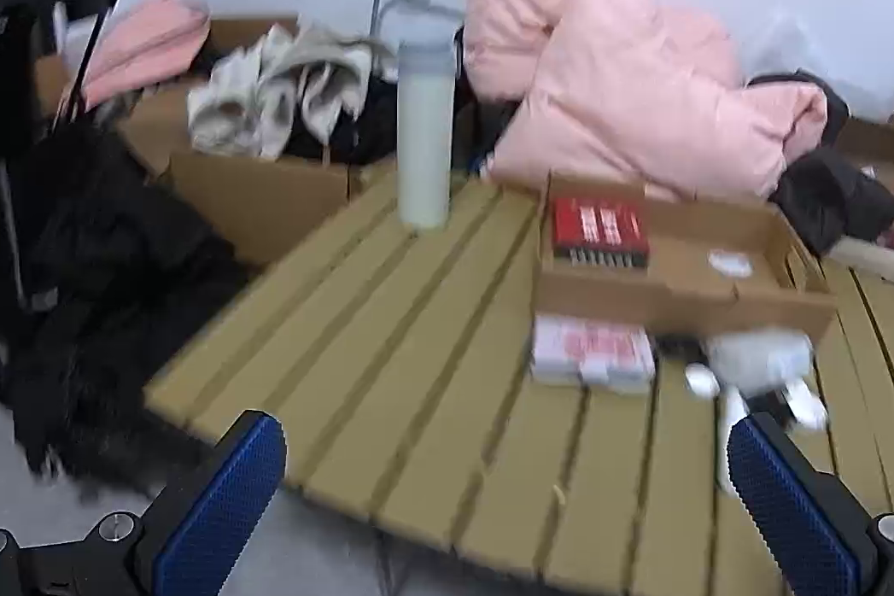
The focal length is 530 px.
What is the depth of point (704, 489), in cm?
35.4
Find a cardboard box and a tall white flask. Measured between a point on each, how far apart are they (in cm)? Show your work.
Cardboard box: pixel (680, 292), depth ~ 46.6 cm
Tall white flask: pixel (424, 64), depth ~ 51.3 cm
Offset across the image ~ 33.7 cm
Depth offset = 51.3 - 46.6 = 4.7 cm
Total distance = sqrt(offset across the image**2 + depth offset**2) = sqrt(33.7**2 + 4.7**2) = 34.0 cm
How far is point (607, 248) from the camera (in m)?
0.560
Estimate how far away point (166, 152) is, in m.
0.894
